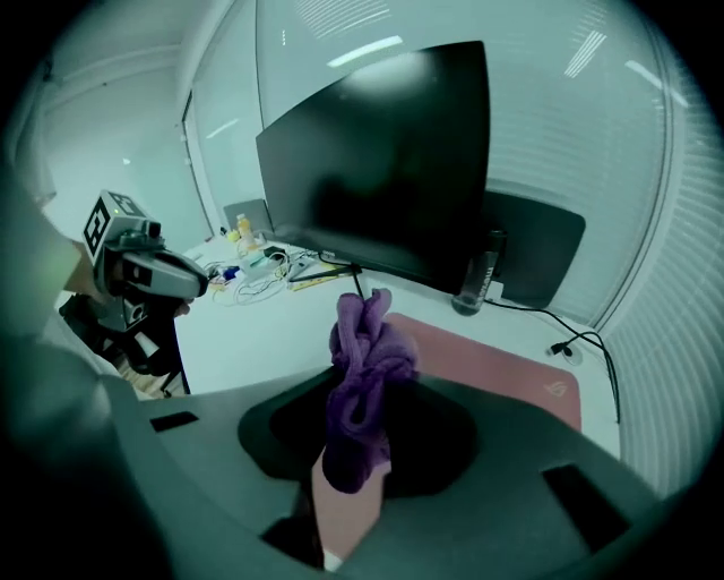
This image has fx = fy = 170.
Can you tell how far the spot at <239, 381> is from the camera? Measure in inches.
Approximately 10.6 inches.

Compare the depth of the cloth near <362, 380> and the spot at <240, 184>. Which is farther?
The spot at <240, 184>, I'd say.

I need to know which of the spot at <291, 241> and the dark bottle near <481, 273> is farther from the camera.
The spot at <291, 241> is farther.

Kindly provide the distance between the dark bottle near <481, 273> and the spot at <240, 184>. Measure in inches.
roughly 50.9 inches

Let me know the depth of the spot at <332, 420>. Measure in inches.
I'd estimate 3.3 inches.

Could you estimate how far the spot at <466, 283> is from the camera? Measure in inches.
It's 12.5 inches away.

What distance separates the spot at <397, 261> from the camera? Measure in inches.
It's about 12.1 inches away.

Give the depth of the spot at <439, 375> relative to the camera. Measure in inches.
I'd say 10.0 inches.

